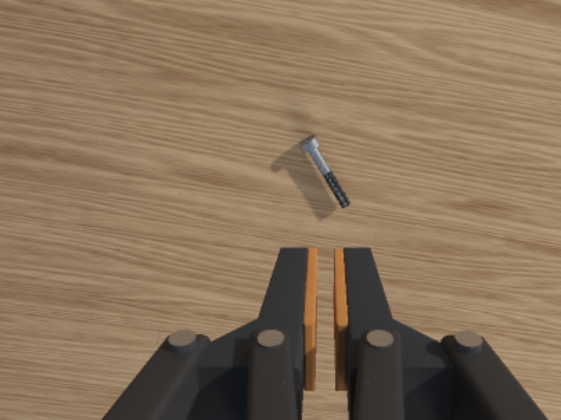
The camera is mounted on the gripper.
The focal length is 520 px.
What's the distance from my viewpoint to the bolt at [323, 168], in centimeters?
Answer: 23.4 cm
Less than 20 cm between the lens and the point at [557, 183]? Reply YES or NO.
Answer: NO
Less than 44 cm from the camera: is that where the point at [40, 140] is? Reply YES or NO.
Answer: YES
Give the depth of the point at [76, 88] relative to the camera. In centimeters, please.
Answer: 23.1 cm
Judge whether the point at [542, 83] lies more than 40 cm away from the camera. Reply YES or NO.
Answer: NO
